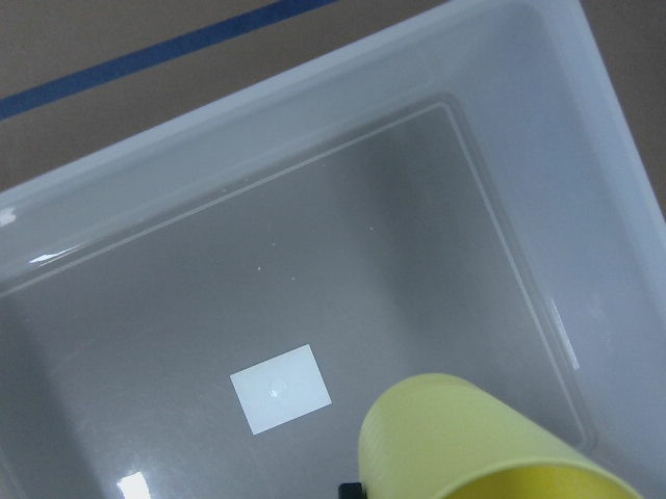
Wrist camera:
Quick one: depth of the spot at pixel (254,306)?
Answer:
25.8 cm
depth of the spot at pixel (494,274)
Answer:
26.6 cm
Tell me the distance between the camera and the spot at pixel (626,134).
Answer:
16.5 cm
How far is the spot at pixel (163,222) from where the picture was taken?
Answer:
25.3 cm
How far does the camera sit from the spot at pixel (285,186)?
Answer:
25.6 cm
distance from camera to the spot at pixel (335,293)?
Answer:
26.1 cm
